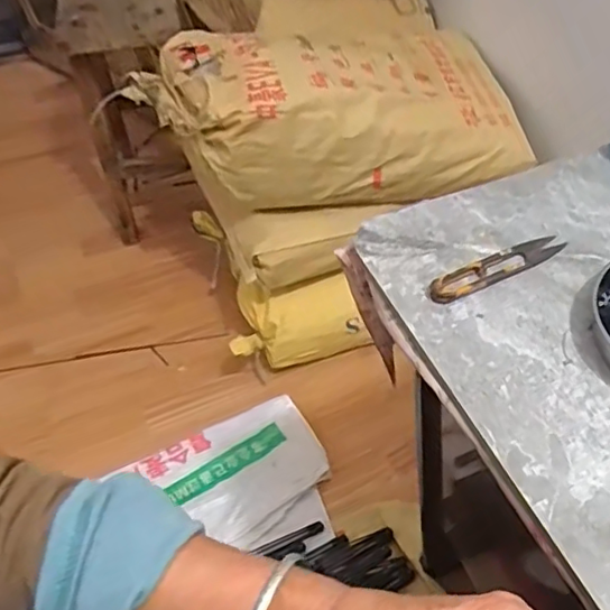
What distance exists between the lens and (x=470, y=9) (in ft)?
5.373

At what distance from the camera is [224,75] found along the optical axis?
1161mm

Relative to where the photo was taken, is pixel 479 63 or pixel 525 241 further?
pixel 479 63

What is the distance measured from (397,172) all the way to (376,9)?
0.554m

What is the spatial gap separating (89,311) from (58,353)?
0.422ft

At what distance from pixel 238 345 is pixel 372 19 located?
83.7 cm

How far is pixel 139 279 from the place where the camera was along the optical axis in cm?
179.4

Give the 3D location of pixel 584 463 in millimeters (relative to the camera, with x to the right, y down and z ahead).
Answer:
(167, 96, 354)

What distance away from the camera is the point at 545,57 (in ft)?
5.725

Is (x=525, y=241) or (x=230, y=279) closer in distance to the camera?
(x=525, y=241)

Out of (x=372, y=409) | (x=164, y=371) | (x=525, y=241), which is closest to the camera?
(x=525, y=241)

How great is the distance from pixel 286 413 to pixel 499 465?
3.278ft

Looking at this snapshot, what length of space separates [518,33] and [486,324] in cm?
151.3

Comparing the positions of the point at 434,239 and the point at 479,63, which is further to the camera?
the point at 479,63

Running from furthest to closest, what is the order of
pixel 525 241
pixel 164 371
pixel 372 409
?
pixel 164 371
pixel 372 409
pixel 525 241

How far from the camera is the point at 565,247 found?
19.29 inches

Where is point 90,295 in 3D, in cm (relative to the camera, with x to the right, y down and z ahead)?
(-49.0, -0.7, 175.0)

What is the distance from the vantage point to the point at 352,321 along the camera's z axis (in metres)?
1.389

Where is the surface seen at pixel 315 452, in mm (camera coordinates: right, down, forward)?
(28, 291, 1262)

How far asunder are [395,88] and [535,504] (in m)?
1.035

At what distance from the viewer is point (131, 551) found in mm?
325

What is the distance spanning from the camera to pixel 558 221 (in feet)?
1.677

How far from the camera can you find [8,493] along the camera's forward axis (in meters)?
0.333
